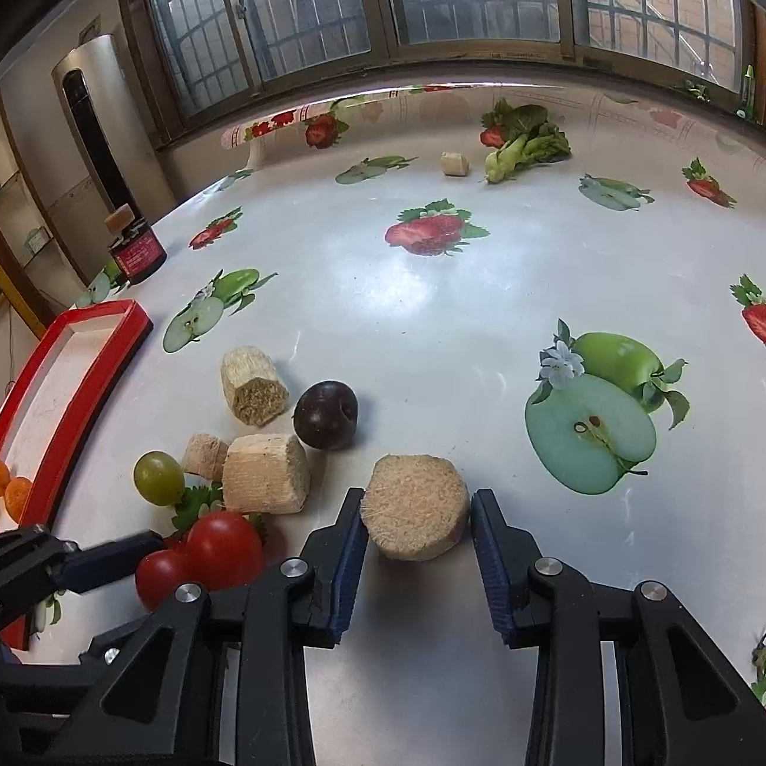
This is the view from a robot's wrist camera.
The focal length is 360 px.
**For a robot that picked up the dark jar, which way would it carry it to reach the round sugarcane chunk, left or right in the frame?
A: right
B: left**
A: right

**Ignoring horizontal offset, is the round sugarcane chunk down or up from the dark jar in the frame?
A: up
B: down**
B: down

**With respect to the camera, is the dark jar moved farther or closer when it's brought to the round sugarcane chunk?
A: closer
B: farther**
A: closer

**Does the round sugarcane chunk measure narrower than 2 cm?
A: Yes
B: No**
B: No

